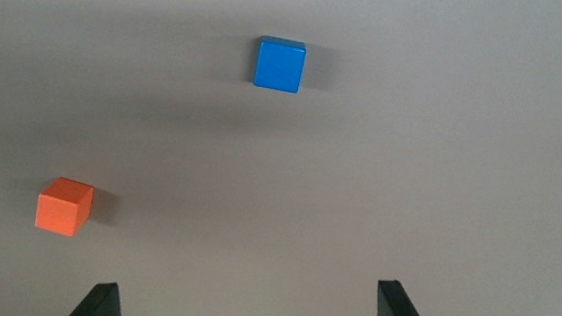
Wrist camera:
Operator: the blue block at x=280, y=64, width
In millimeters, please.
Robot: 51 mm.
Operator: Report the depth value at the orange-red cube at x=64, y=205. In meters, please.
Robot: 0.543 m.
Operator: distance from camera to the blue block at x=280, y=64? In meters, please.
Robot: 0.475 m.
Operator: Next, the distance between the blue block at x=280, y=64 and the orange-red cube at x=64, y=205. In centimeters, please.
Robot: 32.3 cm.
